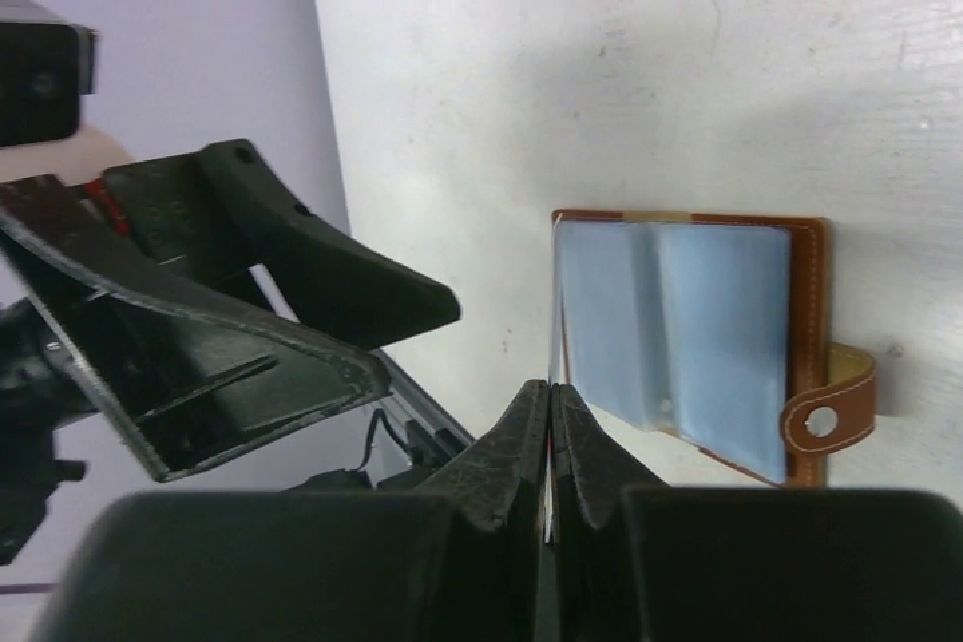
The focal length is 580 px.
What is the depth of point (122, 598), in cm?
3.0
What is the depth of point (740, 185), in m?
0.21
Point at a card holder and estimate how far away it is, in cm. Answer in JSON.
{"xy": [807, 424], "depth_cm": 18.8}
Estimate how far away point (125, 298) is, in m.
0.17
